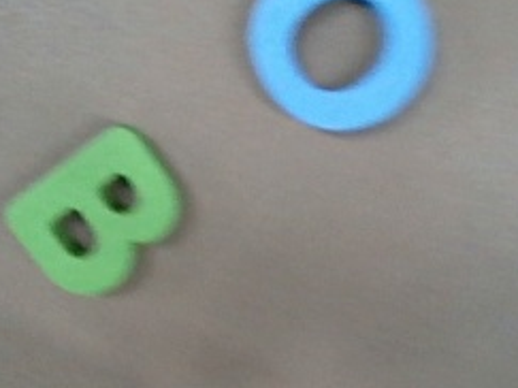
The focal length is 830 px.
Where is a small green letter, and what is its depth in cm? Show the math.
Position in the image: (107, 201)
Edge pixels: (38, 263), (164, 167)
Span in the image = √((164 − 38)² + (263 − 167)²) = 158 px
True span ≈ 3.1 cm
Depth = focal length × true span / span in the image = 830 × 3.1 / 158 = 16.3 cm
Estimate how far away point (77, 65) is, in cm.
16.3
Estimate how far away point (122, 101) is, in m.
0.164
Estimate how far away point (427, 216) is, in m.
0.166
